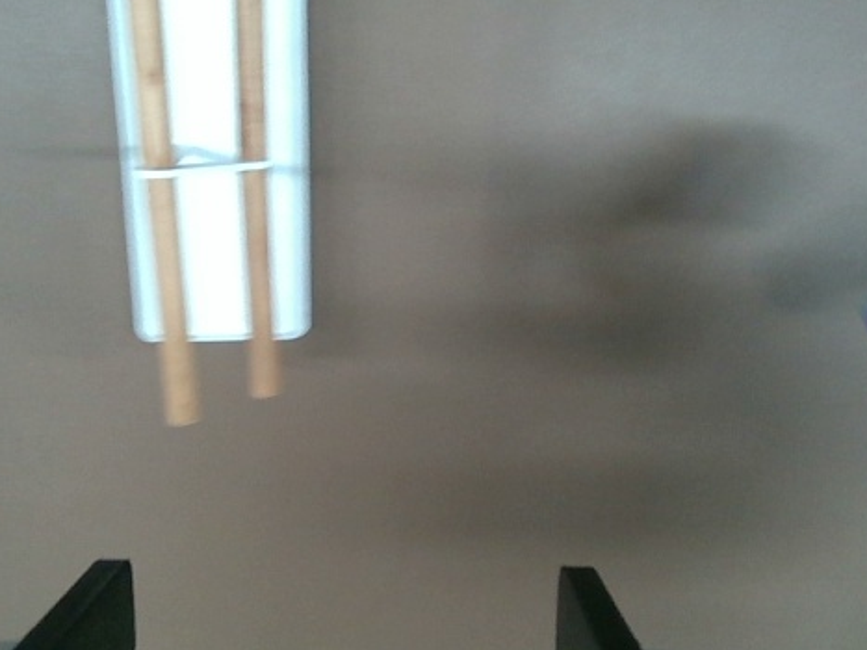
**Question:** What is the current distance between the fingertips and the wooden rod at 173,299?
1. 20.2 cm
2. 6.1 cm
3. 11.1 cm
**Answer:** 1. 20.2 cm

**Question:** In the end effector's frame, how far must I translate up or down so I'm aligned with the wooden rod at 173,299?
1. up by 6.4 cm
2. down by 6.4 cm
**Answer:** 1. up by 6.4 cm

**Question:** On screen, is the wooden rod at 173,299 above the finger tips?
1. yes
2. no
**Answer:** 1. yes

